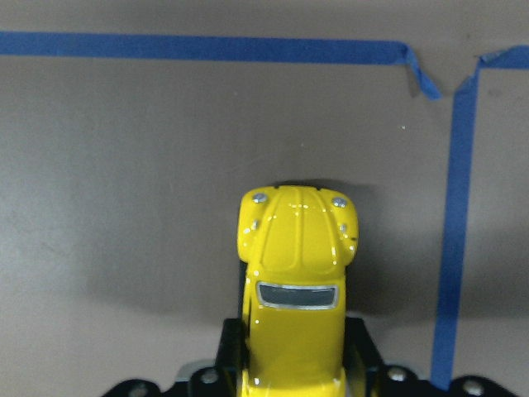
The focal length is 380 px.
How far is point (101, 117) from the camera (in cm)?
17.1
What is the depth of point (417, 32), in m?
0.165
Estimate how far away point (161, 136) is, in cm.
17.2
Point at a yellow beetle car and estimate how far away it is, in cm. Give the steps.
Pixel: (298, 231)
Endpoints: (244, 291), (345, 291)
Apparent span = 345 - 244 = 101 px
Real span ≈ 3.7 cm
Depth = focal length × real span / apparent span = 380 × 3.7 / 101 = 13.9 cm
